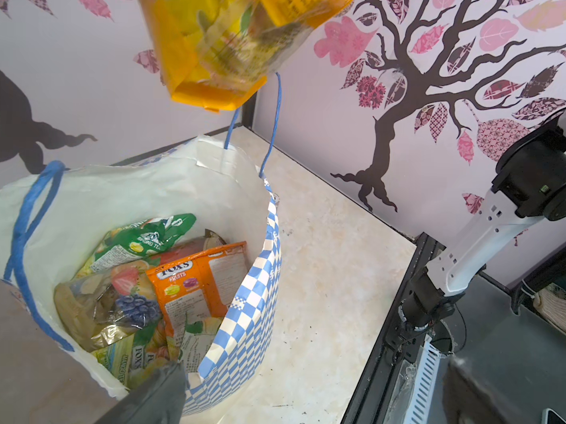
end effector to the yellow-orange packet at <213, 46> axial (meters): 0.123
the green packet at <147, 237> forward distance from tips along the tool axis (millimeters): 271
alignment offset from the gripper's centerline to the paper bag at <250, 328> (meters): left: 0.055, down: 0.103
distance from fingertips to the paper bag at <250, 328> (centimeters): 16.6
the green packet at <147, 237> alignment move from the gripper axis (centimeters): left: 23.1, down: 9.8
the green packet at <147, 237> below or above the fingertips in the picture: above
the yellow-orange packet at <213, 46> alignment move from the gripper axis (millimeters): left: 56, up: 105
